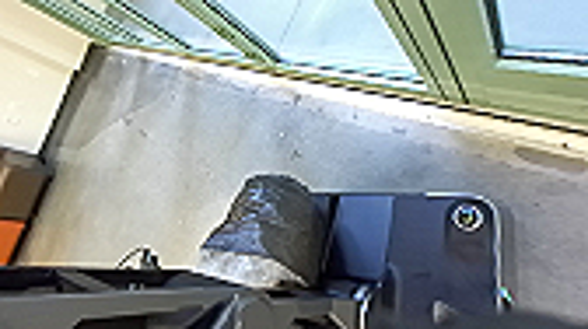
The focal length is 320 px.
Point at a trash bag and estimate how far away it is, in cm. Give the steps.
Position in the image: (271, 232)
Edges: (225, 222), (322, 234)
Apparent span = √((322 - 225)² + (234 - 222)²) = 98 px
Physical span ≈ 23.9 cm
Depth = focal length · physical span / apparent span = 320 · 23.9 / 98 = 78.0 cm
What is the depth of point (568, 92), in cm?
69.7
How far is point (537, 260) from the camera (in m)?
0.79
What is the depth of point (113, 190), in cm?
231.3
